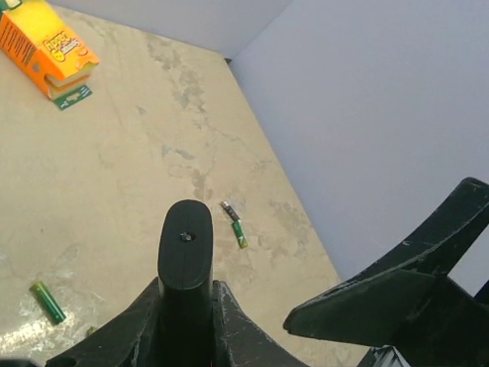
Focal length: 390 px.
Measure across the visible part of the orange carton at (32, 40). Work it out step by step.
Physical size ≈ 8.1 cm
Edges: (12, 60), (59, 16)
Apparent size = √((59 − 12)² + (60 − 16)²) = 64 px
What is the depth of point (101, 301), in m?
0.402
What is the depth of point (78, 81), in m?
0.494
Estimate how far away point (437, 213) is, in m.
0.196
